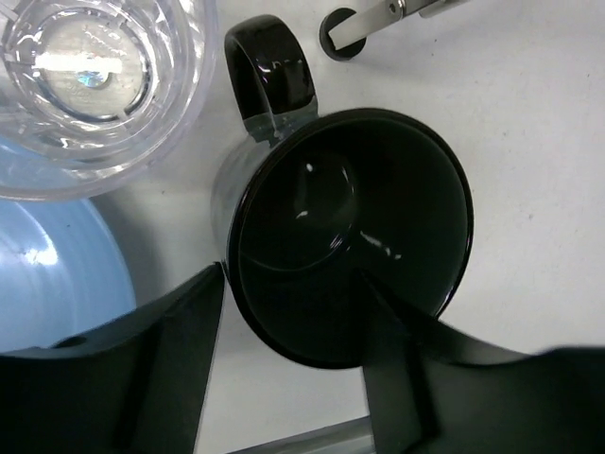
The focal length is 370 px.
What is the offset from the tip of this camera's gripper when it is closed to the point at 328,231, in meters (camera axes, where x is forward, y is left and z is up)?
(0.055, -0.021, 0.017)

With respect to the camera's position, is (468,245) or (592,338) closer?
(468,245)

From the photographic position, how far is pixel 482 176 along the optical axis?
0.24 metres

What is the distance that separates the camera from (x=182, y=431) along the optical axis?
0.10m

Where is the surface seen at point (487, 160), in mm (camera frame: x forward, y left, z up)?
(240, -122, 45)

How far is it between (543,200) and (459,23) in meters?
0.14

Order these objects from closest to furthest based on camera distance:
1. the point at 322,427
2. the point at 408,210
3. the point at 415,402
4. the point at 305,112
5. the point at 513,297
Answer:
the point at 415,402
the point at 305,112
the point at 408,210
the point at 322,427
the point at 513,297

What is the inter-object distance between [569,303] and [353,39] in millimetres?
288

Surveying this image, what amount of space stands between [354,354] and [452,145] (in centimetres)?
15.5

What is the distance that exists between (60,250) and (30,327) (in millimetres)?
40

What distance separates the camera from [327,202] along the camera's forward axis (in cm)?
20.1

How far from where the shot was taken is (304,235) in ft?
0.66

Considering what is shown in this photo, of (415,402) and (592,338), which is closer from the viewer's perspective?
(415,402)

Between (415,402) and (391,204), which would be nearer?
(415,402)

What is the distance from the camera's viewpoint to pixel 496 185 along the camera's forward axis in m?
0.25

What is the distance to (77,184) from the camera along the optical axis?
0.09m

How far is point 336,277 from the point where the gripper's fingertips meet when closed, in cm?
4.9

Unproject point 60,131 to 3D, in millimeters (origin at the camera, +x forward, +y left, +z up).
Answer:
(158, 104, 42)

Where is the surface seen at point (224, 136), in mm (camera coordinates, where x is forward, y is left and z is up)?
(182, 38, 46)

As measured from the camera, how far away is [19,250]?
160 millimetres

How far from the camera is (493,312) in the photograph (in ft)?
0.92

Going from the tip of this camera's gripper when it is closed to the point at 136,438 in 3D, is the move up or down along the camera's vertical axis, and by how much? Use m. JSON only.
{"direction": "down", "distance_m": 0.025}

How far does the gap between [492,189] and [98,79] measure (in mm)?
237

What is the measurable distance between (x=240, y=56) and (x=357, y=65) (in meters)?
0.10

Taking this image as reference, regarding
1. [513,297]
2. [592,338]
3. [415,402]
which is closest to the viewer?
[415,402]

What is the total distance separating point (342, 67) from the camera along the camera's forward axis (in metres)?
0.19

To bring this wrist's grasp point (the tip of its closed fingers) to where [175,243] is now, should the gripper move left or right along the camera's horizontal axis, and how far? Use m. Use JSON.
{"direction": "left", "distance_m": 0.058}
